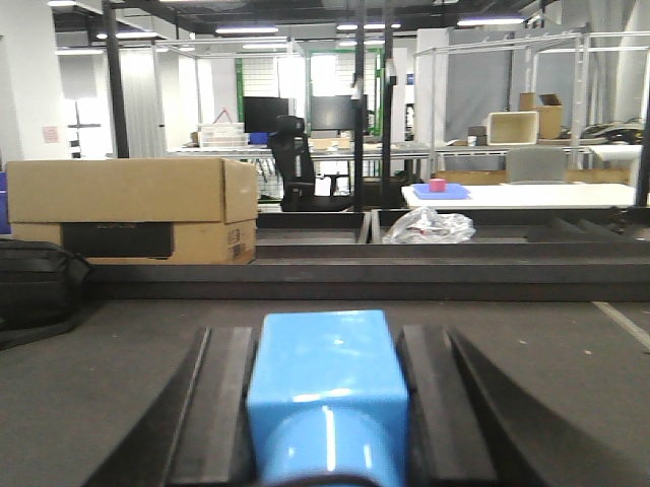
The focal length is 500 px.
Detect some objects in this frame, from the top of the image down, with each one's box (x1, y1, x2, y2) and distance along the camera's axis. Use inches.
1. gray chair: [506, 146, 567, 184]; 113.5 in
2. cardboard box: [7, 157, 257, 264]; 39.5 in
3. white table: [402, 184, 636, 210]; 80.2 in
4. clear plastic bag: [382, 206, 475, 244]; 64.2 in
5. black bag: [0, 239, 90, 350]; 35.9 in

